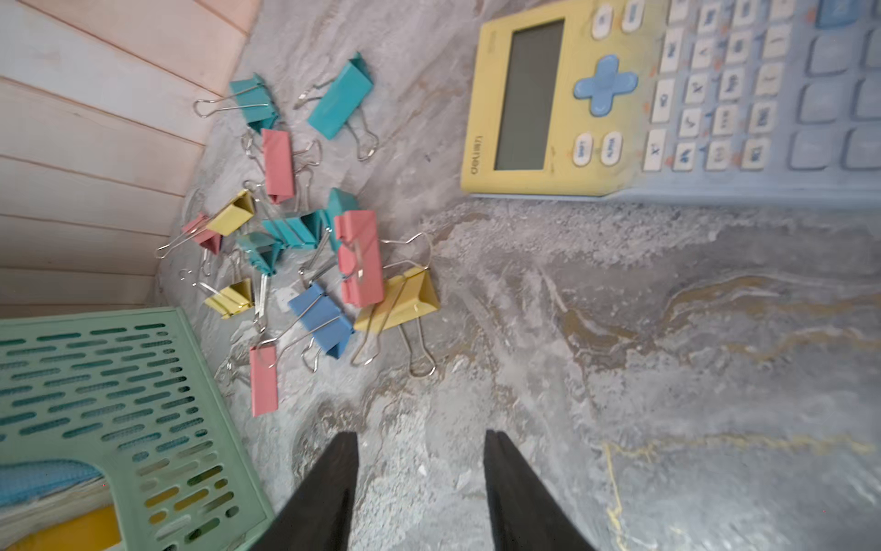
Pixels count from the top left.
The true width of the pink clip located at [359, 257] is 1in.
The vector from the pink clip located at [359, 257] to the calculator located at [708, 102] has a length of 6in.
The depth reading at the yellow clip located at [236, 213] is 11in.
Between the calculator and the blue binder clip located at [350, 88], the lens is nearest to the calculator.
